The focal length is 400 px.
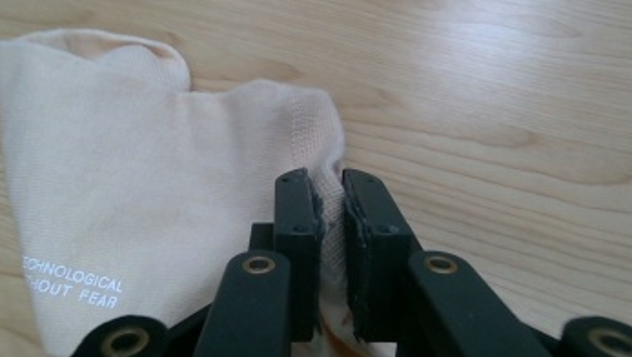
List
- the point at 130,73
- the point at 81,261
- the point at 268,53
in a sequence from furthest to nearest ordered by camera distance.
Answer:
the point at 268,53 → the point at 130,73 → the point at 81,261

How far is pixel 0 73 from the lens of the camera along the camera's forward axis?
12.7 centimetres

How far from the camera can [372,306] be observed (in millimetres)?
76

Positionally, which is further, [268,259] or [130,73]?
[130,73]

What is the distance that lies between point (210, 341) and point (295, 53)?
4.74 inches

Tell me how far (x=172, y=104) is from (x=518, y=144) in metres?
0.111

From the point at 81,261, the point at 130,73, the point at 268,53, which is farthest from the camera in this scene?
the point at 268,53

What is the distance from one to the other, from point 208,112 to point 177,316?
61 millimetres

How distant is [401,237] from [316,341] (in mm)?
35

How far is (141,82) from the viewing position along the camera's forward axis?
4.81 inches

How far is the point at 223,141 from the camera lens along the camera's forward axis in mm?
110

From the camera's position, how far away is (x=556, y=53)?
0.154m

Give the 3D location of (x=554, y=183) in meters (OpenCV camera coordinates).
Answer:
(0.073, 0.001, 0.126)

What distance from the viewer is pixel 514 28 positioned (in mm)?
160

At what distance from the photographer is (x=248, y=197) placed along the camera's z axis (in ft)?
0.323

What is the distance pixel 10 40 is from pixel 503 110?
0.177 metres

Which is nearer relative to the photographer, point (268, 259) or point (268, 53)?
point (268, 259)

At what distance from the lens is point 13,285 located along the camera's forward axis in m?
0.104

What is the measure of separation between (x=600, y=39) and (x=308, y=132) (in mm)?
128

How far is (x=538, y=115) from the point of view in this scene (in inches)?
5.45

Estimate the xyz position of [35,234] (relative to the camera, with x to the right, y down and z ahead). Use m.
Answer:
(-0.068, 0.013, 0.091)

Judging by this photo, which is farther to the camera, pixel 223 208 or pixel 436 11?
pixel 436 11

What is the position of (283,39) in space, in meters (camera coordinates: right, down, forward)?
(-0.013, -0.054, 0.154)
